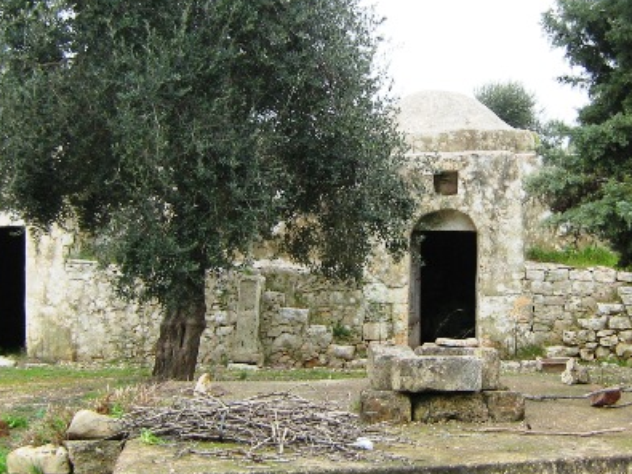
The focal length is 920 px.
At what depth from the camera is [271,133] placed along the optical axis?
1063cm

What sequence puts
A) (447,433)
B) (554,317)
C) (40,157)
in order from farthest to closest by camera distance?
(554,317) > (40,157) > (447,433)

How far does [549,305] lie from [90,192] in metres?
9.22

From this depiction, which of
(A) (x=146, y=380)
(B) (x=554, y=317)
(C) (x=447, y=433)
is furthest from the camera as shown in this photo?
(B) (x=554, y=317)

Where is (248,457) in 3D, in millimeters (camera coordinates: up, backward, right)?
(-1372, -5778, -415)

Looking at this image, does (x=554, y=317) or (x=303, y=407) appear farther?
(x=554, y=317)

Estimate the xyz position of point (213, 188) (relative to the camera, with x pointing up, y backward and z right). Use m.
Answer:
(0.53, -10.13, -1.11)

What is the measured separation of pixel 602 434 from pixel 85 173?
22.1 ft

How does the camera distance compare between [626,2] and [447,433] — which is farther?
[626,2]

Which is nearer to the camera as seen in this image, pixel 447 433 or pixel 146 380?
pixel 447 433

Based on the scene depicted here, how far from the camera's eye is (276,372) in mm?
15584

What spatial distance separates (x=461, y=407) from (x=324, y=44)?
520 centimetres

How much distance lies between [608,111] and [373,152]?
2.89 m

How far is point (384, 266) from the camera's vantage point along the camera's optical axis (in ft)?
56.1

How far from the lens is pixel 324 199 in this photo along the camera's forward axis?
11.6 meters

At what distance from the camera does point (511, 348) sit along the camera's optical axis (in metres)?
16.5

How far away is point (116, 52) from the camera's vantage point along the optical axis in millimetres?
9619

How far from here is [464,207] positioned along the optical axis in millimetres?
17022

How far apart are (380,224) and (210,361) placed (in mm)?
6139

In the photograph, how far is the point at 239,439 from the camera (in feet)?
20.3

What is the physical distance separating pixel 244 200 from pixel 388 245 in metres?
2.70

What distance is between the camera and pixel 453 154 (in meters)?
17.1

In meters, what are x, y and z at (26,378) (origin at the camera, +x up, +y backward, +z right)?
(-2.25, -15.01, -4.59)
